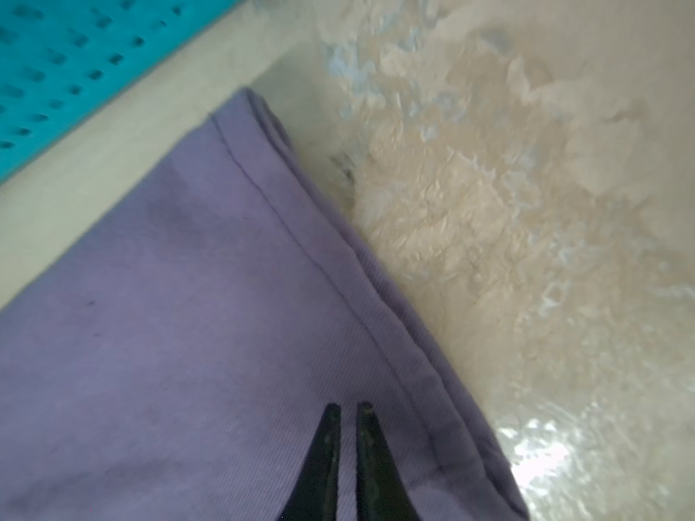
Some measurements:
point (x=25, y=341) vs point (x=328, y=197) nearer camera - Point (x=328, y=197)
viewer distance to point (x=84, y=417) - 4.9 in
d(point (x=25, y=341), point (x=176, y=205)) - 3.8 in
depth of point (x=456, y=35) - 4.0 in
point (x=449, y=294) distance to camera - 4.0 in
